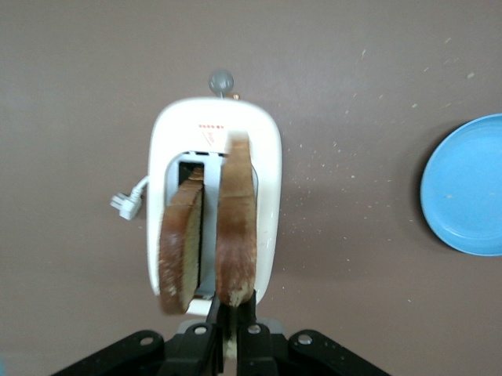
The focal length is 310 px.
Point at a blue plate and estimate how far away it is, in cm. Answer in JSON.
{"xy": [460, 189], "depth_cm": 43.0}
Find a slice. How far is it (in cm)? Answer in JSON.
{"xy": [180, 230], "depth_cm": 22.7}
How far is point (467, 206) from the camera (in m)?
0.433
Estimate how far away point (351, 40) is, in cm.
40.9
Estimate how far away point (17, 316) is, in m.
0.507
